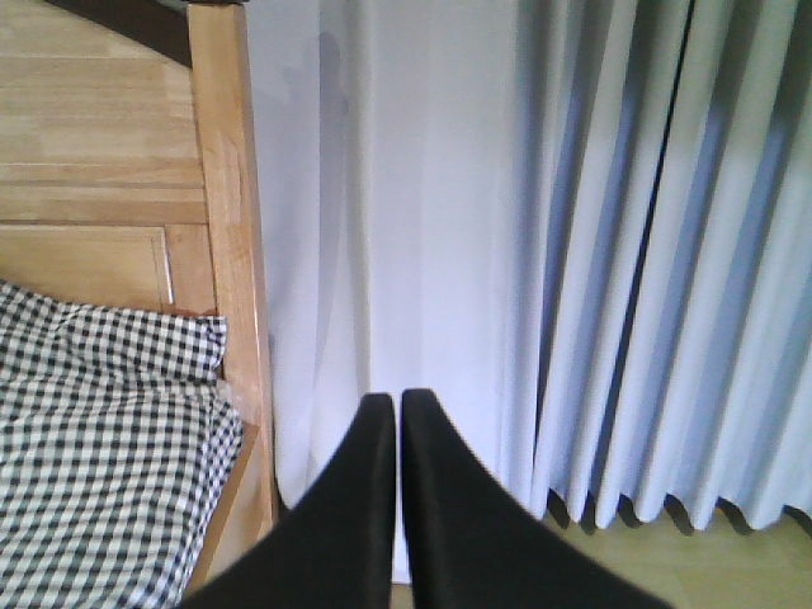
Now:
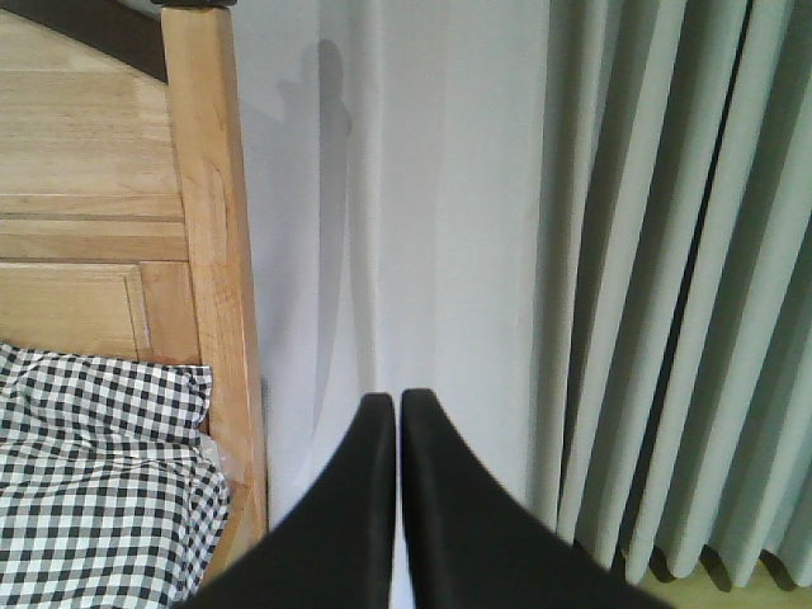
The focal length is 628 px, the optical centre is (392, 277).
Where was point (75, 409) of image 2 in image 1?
[109, 351]
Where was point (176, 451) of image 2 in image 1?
[197, 388]
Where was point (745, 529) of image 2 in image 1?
[702, 478]
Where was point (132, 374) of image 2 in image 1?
[158, 323]
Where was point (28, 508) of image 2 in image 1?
[76, 424]
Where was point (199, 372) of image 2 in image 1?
[216, 322]
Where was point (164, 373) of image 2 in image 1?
[185, 323]
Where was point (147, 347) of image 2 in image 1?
[170, 299]
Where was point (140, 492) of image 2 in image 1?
[169, 416]
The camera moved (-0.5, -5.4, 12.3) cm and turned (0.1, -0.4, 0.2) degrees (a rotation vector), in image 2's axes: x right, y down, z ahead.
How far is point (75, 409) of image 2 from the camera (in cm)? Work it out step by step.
In image 1: (109, 351)
Lens distortion: small
Without the rotation = (109, 351) rotated by (-0.1, 0.4, -0.2) degrees = (114, 353)
Shift in y = 353 - 409 = -56 px
Pixels from centre = 353 - 277 = 76 px
Depth = (focal length · move down - pixels from centre · move ahead) / shift = (628 · (-5.4) - 76 · 12.3) / (-56) = (-3391.2 - 934.8) / (-56) = -4326 / (-56) = 77.2 cm
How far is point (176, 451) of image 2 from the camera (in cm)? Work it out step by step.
In image 1: (197, 388)
Lens distortion: small
Without the rotation = (197, 388) rotated by (-0.1, 0.4, -0.2) degrees = (202, 390)
Shift in y = 390 - 451 = -61 px
Pixels from centre = 390 - 277 = 113 px
Depth = (focal length · move down - pixels from centre · move ahead) / shift = (628 · (-5.4) - 113 · 12.3) / (-61) = (-3391.2 - 1389.9) / (-61) = -4781.1 / (-61) = 78.4 cm
